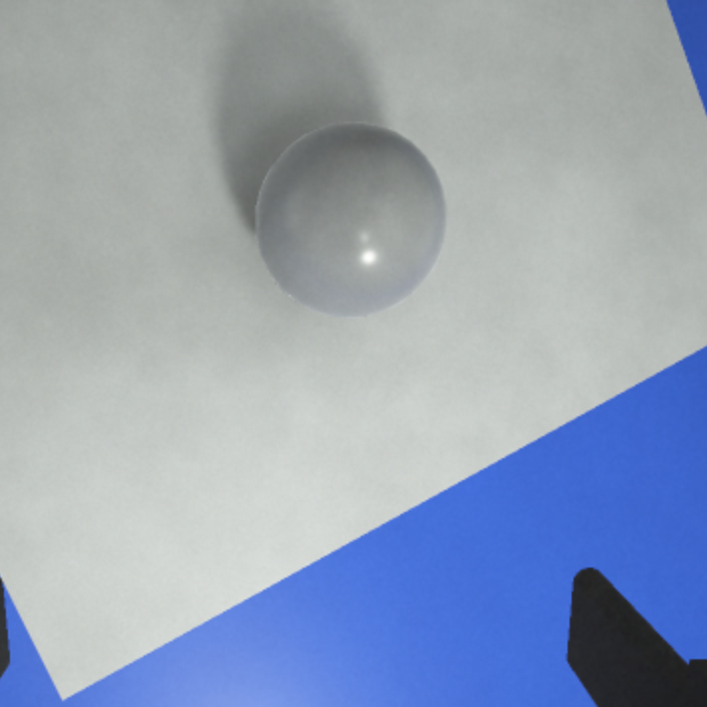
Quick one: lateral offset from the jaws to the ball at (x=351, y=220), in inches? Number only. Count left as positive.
-0.8
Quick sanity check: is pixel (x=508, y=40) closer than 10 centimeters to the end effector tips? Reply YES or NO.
NO.
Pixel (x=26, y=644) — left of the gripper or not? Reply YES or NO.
YES.
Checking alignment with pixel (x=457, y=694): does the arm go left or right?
right
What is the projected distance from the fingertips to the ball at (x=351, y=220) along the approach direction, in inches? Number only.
3.8
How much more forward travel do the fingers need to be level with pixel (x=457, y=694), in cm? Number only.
13.9
